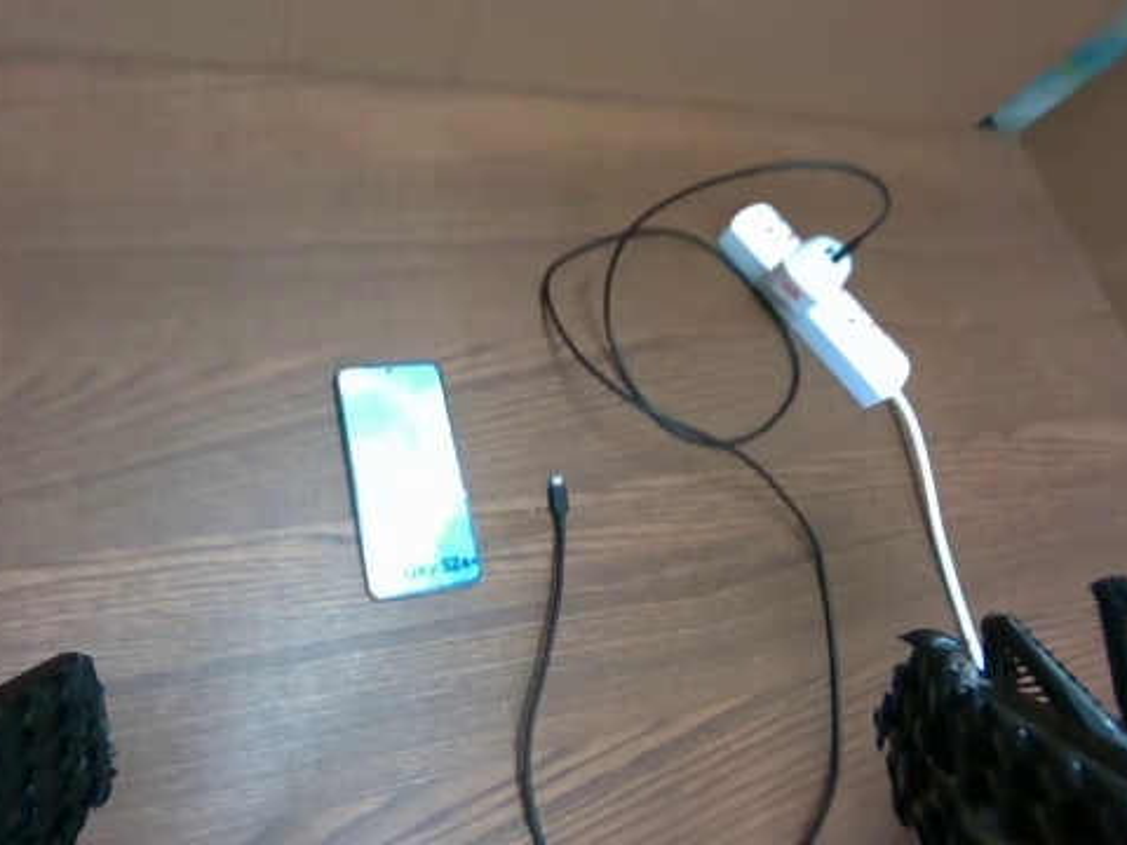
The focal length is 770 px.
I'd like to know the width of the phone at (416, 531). 0.074 metres
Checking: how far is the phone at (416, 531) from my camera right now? 0.495 metres
